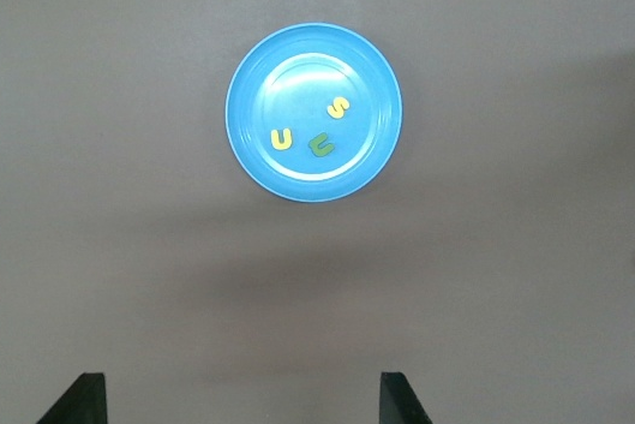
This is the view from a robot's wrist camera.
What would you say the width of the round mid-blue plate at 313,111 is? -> 196 millimetres
